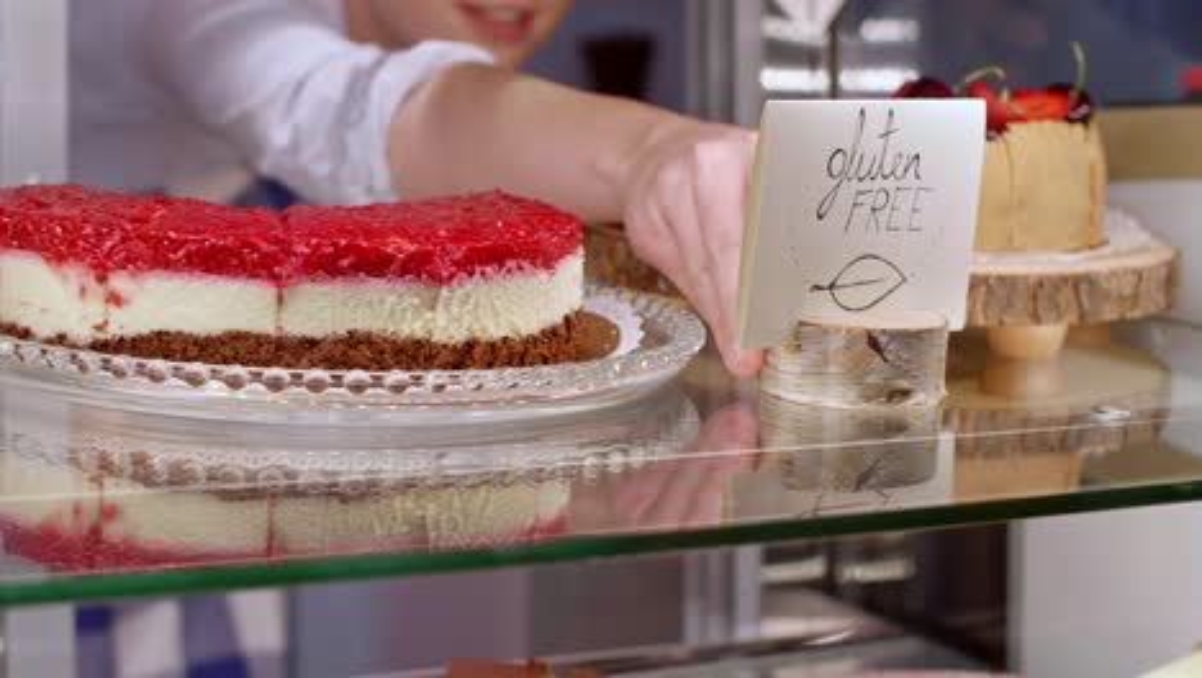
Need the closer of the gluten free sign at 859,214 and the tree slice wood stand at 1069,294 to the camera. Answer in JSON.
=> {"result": "gluten free sign"}
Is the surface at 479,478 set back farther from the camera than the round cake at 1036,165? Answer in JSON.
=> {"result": false}
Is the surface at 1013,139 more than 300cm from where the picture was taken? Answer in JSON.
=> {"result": false}
